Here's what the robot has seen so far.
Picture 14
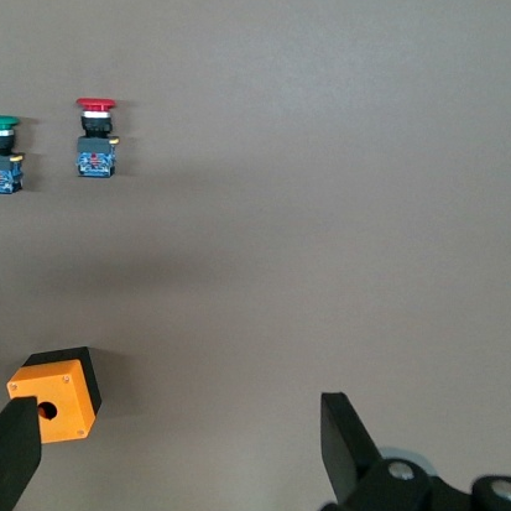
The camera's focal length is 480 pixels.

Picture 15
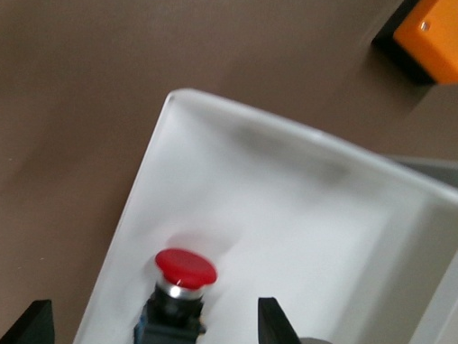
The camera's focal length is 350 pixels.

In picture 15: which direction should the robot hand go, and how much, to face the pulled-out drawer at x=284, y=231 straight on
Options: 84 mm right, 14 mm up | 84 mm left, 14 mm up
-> 84 mm right, 14 mm up
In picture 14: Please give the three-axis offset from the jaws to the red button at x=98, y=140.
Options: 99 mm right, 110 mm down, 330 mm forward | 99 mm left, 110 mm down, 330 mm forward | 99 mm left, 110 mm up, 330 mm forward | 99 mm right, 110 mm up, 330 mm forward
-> 99 mm left, 110 mm up, 330 mm forward
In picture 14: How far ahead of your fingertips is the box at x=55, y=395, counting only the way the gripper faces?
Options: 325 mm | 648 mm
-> 325 mm
